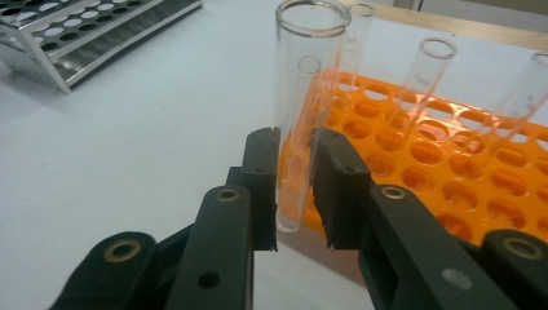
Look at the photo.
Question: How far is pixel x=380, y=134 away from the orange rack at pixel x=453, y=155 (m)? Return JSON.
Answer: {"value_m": 0.043}

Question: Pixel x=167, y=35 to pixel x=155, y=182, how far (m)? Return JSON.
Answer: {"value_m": 0.247}

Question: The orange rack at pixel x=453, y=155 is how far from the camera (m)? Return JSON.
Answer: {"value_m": 0.169}

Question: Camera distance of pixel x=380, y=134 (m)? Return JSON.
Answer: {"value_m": 0.183}

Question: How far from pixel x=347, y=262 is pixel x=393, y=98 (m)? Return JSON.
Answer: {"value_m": 0.120}

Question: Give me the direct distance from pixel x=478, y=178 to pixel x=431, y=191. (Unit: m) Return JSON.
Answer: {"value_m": 0.031}

